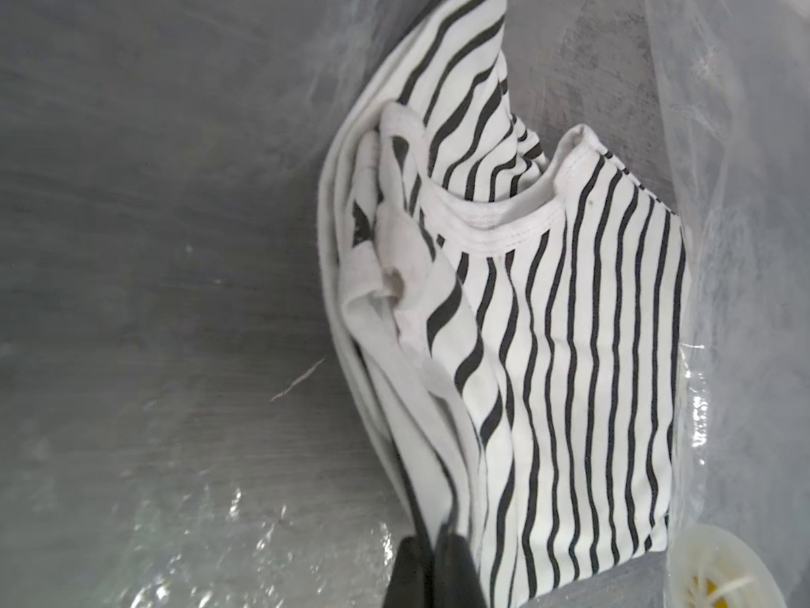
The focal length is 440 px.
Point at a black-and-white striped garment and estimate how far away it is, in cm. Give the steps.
Location: (507, 285)
Edges: (394, 52), (632, 555)
Size in the image = √((632 − 394)² + (555 − 52)²) = 556 px
True size ≈ 26.7 cm
Depth = focal length × true size ÷ size in the image = 440 × 26.7 ÷ 556 = 21.1 cm
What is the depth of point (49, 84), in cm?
12.9
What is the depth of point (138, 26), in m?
0.141
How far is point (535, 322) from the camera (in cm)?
21.5
